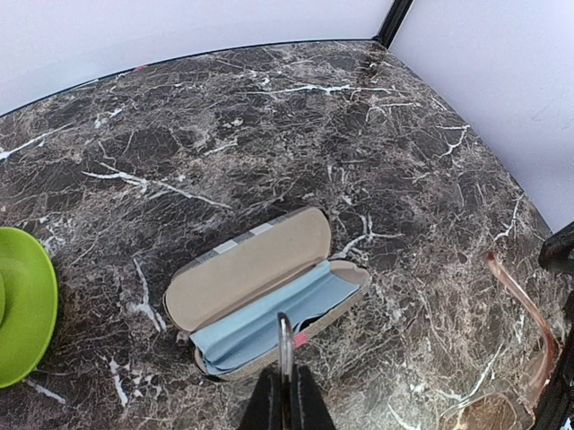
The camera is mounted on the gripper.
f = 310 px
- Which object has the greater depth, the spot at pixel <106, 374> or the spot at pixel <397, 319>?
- The spot at pixel <397, 319>
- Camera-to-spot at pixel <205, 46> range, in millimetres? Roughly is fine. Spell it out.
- Four hundred fifty-seven millimetres
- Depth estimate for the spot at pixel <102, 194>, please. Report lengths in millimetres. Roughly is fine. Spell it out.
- Two hundred seventy-nine millimetres
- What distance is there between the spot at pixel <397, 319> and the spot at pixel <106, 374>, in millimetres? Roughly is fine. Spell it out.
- Two hundred seventy-one millimetres
